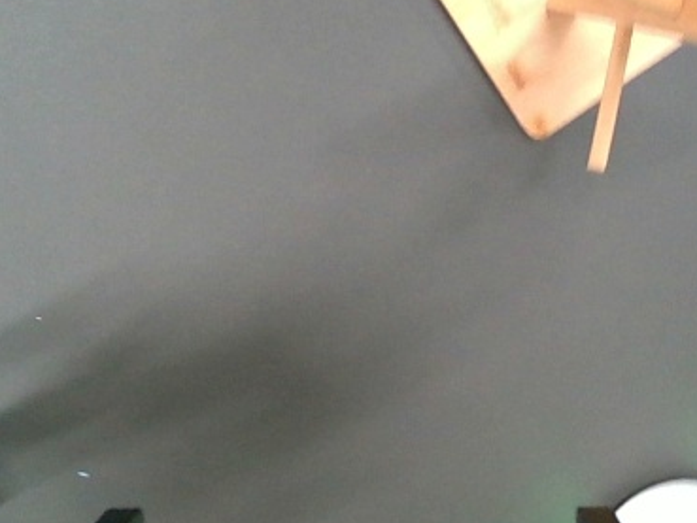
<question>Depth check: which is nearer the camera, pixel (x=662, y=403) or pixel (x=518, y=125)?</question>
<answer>pixel (x=518, y=125)</answer>
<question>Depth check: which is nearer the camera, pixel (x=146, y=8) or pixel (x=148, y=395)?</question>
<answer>pixel (x=146, y=8)</answer>
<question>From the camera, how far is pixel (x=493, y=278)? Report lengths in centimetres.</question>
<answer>around 60.6 cm</answer>
